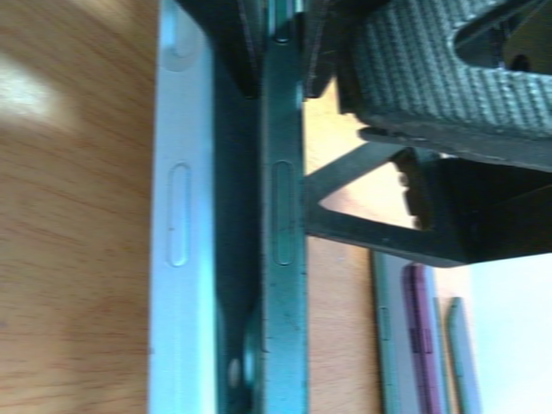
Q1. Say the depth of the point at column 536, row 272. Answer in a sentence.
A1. The camera is 54.8 cm from the point at column 536, row 272.

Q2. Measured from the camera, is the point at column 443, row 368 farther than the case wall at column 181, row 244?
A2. yes

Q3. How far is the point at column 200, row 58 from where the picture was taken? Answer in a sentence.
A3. The depth is 7.3 cm.

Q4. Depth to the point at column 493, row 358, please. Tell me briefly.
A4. About 54.2 cm.

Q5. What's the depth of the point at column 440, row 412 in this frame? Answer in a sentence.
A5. Its depth is about 25.6 cm.

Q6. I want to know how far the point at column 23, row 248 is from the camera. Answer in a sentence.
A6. It's about 6.9 cm away.

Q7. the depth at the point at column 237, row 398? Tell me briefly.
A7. About 7.1 cm from the camera.

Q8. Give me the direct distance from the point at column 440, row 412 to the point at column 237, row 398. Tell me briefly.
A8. Roughly 24.8 cm.

